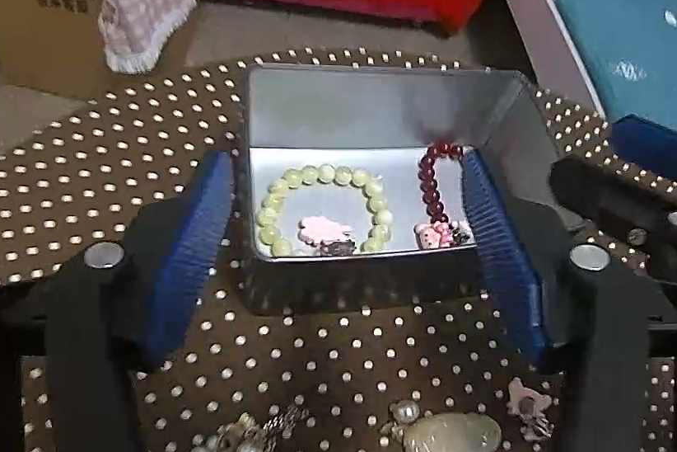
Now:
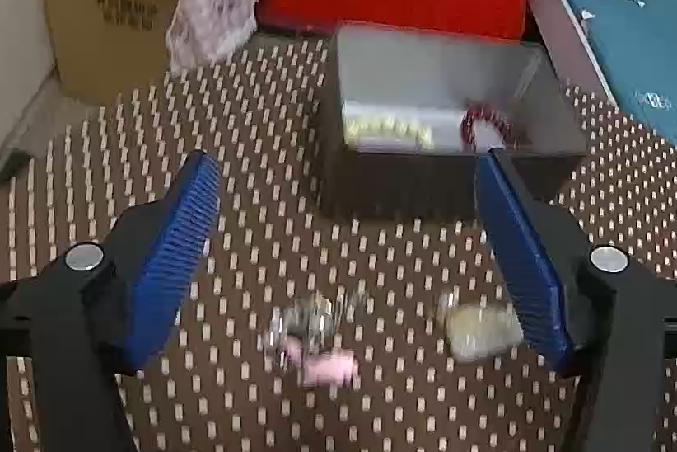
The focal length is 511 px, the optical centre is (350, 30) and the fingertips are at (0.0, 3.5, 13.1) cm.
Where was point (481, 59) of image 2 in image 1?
[445, 82]
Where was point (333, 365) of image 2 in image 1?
out of view
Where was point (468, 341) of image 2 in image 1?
out of view
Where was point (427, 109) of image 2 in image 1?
[377, 150]
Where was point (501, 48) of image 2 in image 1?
[469, 71]
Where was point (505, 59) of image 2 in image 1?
[474, 82]
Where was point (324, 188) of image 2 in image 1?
[247, 279]
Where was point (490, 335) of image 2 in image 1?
[458, 446]
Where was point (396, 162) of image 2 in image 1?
[330, 264]
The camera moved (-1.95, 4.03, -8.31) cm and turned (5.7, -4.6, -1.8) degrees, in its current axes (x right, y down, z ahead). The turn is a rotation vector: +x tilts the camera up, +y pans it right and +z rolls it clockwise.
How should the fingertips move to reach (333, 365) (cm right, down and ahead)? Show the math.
Same point in image 1: out of view, so can't triangulate
Depth by eye ≈ 19.9 cm
Right of the camera ≈ -0.8 cm
Down from the camera ≈ 15.4 cm
From the fingertips = (right, down, depth) - fingertips = (-0.8, 15.4, 19.9) - (0.0, 3.5, 13.1) = (-0.8, 11.9, 6.8) cm
Between the fingers? no
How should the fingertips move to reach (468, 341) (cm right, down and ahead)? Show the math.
Same point in image 1: out of view, so can't triangulate
Depth by eye ≈ 21.8 cm
Right of the camera ≈ 5.9 cm
Down from the camera ≈ 15.6 cm
From the fingertips = (right, down, depth) - fingertips = (5.9, 15.6, 21.8) - (0.0, 3.5, 13.1) = (5.9, 12.1, 8.7) cm
Between the fingers? no
